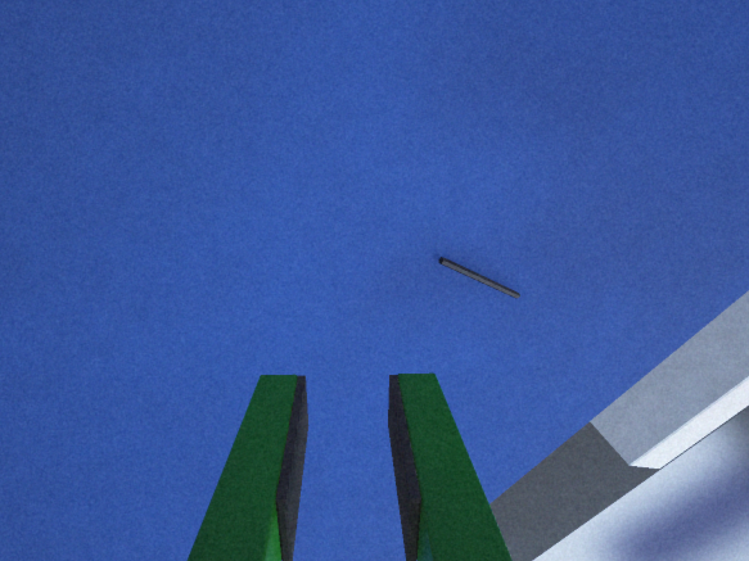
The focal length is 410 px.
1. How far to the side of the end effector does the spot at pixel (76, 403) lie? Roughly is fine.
My estimate is 105 millimetres to the left.
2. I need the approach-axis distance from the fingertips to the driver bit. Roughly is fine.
I'd say 92 millimetres.
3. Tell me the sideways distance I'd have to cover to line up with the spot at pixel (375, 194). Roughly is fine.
Probably 10 millimetres to the right.
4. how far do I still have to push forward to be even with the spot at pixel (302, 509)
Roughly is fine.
Around 116 millimetres forward.
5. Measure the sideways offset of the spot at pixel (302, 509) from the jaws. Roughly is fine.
Probably 28 millimetres to the left.
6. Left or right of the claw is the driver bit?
Right, no doubt.
